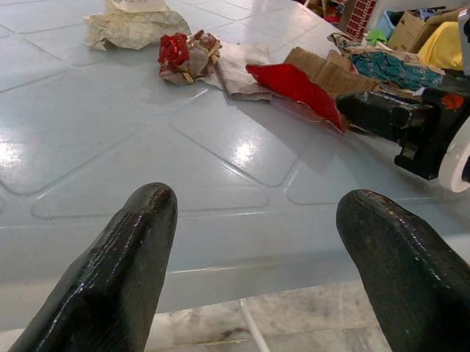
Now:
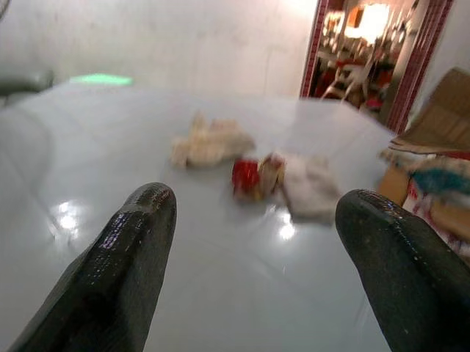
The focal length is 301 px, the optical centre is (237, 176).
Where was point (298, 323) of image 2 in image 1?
[221, 188]
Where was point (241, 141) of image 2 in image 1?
[170, 22]
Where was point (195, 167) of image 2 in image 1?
[117, 48]
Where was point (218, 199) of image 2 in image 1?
[142, 81]
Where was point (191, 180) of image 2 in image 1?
[111, 63]
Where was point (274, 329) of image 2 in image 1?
[193, 194]
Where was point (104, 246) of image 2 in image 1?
on the gripper
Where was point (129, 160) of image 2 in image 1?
[32, 40]
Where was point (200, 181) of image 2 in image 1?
[123, 64]
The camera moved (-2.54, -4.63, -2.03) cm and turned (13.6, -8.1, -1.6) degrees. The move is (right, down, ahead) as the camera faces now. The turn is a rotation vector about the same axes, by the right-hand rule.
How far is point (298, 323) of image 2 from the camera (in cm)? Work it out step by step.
Same point in image 1: (221, 188)
Lens distortion: small
With the camera's turn undone = (221, 188) rotated by (-13.6, 8.1, 1.6) degrees = (263, 262)
Disparity in y = 262 − 323 = -61 px
Pixels from centre = 262 − 176 = 86 px
Depth = (focal length × move down − pixels from centre × move ahead) ÷ disparity = (301 × (-4.63) − 86 × (-2.03)) ÷ (-61) = (-1393.63 − (-174.58)) ÷ (-61) = -1219.05 ÷ (-61) = 20.0 cm
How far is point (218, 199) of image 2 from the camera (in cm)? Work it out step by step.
Same point in image 1: (142, 81)
Lens distortion: small
With the camera's turn undone = (142, 81) rotated by (-13.6, 8.1, 1.6) degrees = (192, 155)
Disparity in y = 155 − 199 = -44 px
Pixels from centre = 155 − 176 = -21 px
Depth = (focal length × move down − pixels from centre × move ahead) ÷ disparity = (301 × (-4.63) − (-21) × (-2.03)) ÷ (-44) = (-1393.63 − 42.63) ÷ (-44) = -1436.26 ÷ (-44) = 32.6 cm
